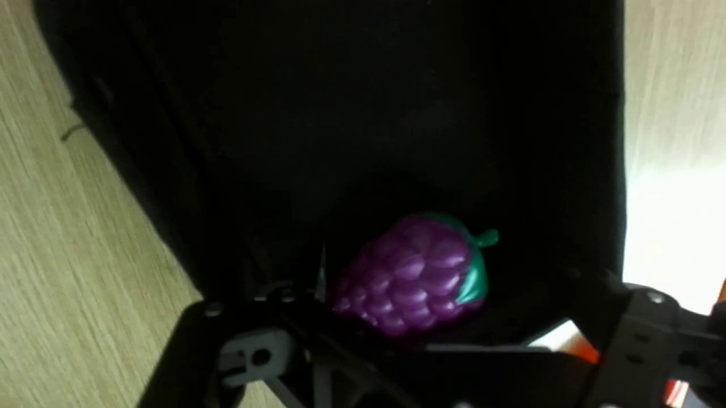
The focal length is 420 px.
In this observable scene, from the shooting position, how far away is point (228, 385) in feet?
0.352

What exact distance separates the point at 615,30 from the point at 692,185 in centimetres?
17.6

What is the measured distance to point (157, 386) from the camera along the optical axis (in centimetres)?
8.3

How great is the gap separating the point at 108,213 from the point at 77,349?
6.6cm

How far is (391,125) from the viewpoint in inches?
7.00

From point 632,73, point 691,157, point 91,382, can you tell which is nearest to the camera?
point 91,382

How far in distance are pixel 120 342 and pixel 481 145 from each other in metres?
0.185

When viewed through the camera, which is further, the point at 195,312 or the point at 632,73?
the point at 632,73

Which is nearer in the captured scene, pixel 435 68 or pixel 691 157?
pixel 435 68

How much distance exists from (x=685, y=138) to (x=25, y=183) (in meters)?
0.319

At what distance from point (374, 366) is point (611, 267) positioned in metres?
0.137

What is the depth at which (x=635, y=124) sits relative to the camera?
22.3 centimetres

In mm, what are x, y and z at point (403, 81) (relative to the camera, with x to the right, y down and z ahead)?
(17, -52, 172)

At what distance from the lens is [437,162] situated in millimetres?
192

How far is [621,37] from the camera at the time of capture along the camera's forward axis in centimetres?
13.7

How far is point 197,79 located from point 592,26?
0.139m

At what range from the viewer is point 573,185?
17.7 cm

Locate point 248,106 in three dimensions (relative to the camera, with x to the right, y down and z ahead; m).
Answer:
(-0.043, -0.038, 0.159)

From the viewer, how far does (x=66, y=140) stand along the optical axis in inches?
5.77

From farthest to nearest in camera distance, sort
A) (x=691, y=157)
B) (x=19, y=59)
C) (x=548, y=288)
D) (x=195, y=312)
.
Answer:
1. (x=691, y=157)
2. (x=548, y=288)
3. (x=19, y=59)
4. (x=195, y=312)

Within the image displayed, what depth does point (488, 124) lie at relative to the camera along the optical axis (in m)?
0.192

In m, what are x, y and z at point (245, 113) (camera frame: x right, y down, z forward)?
(-0.045, -0.036, 0.159)

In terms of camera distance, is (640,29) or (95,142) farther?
(640,29)
